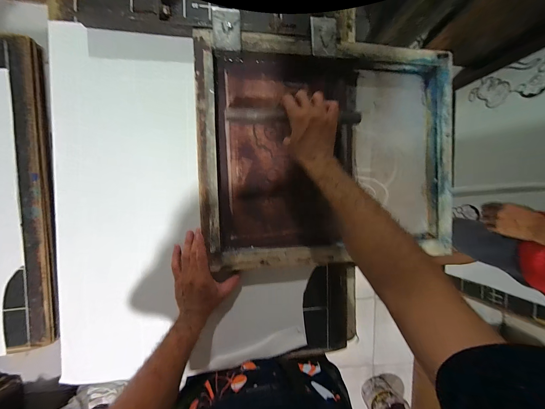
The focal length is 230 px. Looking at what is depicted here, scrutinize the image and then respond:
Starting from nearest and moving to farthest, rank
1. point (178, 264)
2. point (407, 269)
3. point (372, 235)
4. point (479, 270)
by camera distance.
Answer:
point (407, 269) → point (372, 235) → point (178, 264) → point (479, 270)

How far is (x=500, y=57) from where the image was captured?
41.68 inches

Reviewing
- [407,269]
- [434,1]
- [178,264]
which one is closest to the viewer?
[407,269]

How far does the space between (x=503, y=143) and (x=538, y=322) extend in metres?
0.808

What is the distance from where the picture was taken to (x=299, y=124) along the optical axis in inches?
15.23

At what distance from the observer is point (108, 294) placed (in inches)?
20.86

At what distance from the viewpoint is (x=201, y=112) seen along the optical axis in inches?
17.68

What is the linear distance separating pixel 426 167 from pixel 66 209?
79.4 centimetres

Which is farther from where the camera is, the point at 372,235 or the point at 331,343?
the point at 331,343

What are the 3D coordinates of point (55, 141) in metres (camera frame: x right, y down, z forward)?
(-0.417, -0.120, 0.448)

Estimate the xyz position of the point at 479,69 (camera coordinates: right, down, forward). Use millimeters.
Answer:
(1027, -668, 1154)

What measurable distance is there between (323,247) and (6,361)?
1673 mm

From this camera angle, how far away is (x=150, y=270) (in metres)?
0.476

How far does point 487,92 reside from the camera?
112.6cm

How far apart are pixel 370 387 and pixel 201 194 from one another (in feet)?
5.099

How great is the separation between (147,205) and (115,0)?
1.371ft

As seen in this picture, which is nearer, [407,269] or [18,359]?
[407,269]

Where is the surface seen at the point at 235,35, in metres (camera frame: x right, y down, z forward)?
(-0.070, -0.321, 0.443)

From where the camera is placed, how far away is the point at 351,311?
1.804 ft

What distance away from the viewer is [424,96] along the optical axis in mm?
549

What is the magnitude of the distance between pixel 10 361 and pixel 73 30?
1.578 meters

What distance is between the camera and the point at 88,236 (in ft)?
1.638

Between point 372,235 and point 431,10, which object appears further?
point 431,10
